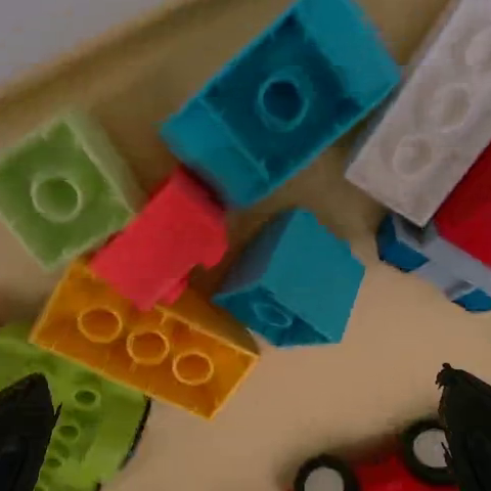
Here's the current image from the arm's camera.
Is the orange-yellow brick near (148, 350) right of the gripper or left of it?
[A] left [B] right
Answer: A
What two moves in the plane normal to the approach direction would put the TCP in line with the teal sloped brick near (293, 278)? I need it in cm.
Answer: right 1.3 centimeters, then up 1.5 centimeters
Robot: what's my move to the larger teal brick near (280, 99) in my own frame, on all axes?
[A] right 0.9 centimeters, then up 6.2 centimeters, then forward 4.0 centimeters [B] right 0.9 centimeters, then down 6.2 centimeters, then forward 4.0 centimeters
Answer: A
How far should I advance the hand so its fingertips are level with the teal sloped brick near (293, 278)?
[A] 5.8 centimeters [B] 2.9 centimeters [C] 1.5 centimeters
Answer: B
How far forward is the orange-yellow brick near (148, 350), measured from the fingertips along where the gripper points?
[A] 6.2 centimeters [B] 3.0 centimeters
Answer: B
